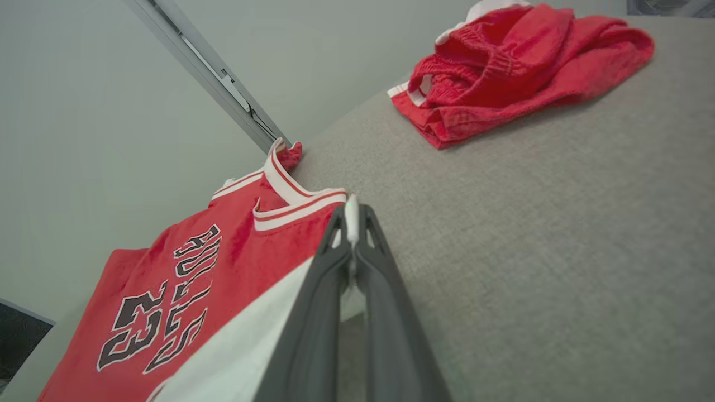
Which is farther away in this picture, the point at <628, 31> or the jersey at <185, 278>? Answer in a sentence. -> For the point at <628, 31> versus the jersey at <185, 278>, the deeper object is the jersey at <185, 278>.
Please report the distance between the lens and the point at <492, 133>. Answer in a sentence. -> Looking through the camera, the point at <492, 133> is about 20 centimeters away.
How much distance lies between the jersey at <185, 278> and the point at <628, 31>, point to point? Answer in a sentence. -> The direct distance between the jersey at <185, 278> and the point at <628, 31> works out to 41 centimeters.
For this image, determine the depth of the point at <329, 36>. Answer in a sentence. -> Seen from the camera, the point at <329, 36> lies at a depth of 61 centimeters.
